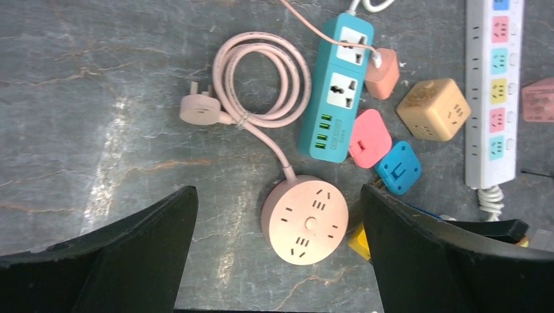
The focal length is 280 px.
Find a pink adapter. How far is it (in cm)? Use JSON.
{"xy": [537, 94], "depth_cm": 45.0}
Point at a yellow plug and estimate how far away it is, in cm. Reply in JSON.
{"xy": [358, 244], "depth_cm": 35.0}
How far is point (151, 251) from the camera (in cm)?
9.6
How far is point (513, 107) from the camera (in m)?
0.420
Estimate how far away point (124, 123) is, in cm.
26.2
